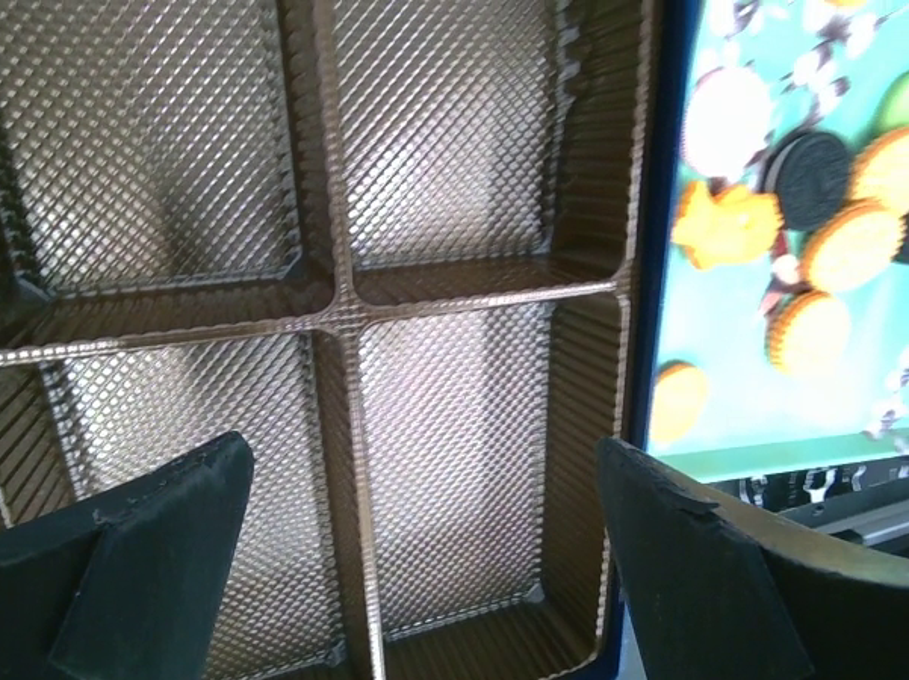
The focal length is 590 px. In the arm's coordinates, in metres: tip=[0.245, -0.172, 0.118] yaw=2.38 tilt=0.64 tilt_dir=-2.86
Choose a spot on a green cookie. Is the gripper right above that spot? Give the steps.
Green cookie: pixel (893, 109)
Spot straight below the gripper: (348, 351)
Gap right in the image: about 0.273 m
Gap up in the image: about 0.098 m
Image right, in the arm's axes = (cos(yaw), sin(yaw)) = (cos(2.38), sin(2.38)) = (-0.724, 0.690)
Image up, in the arm's axes = (-sin(yaw), cos(yaw)) = (-0.690, -0.724)
Move = gap right * image right + gap up * image up = 0.273 * (-0.724, 0.690) + 0.098 * (-0.690, -0.724) = (-0.265, 0.117) m
Goal = tip + move = (0.245, -0.172) + (-0.265, 0.117) = (-0.020, -0.055) m
Distance to move = sqrt((-0.265)^2 + 0.117^2) = 0.290 m
Lined up (within 0.02 m)? 0.290 >= 0.02, so no
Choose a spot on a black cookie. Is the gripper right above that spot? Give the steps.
Black cookie: pixel (809, 173)
Spot straight below the gripper: (348, 351)
Gap right in the image: about 0.219 m
Gap up in the image: about 0.068 m
Image right, in the arm's axes = (cos(yaw), sin(yaw)) = (cos(2.38), sin(2.38)) = (-0.724, 0.690)
Image up, in the arm's axes = (-sin(yaw), cos(yaw)) = (-0.690, -0.724)
Move = gap right * image right + gap up * image up = 0.219 * (-0.724, 0.690) + 0.068 * (-0.690, -0.724) = (-0.205, 0.102) m
Goal = tip + move = (0.245, -0.172) + (-0.205, 0.102) = (0.040, -0.070) m
Distance to move = sqrt((-0.205)^2 + 0.102^2) = 0.229 m
Lined up (within 0.02 m)? 0.229 >= 0.02, so no
